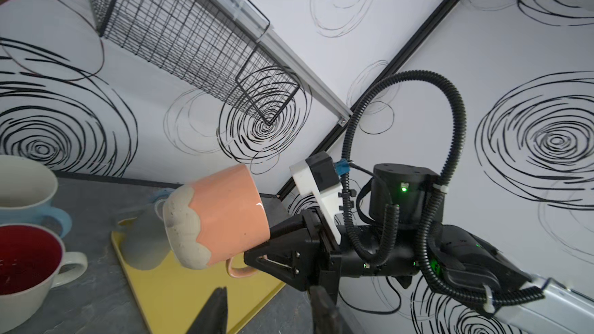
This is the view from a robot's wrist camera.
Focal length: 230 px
The glossy pale-blue mug near (x=7, y=187) is not as close as the orange mug near (x=214, y=211) to which side edge of the photo, right or left? right
Is it true or false that the orange mug near (x=214, y=211) lies on the side of the glossy pale-blue mug near (x=7, y=187) opposite the left? true
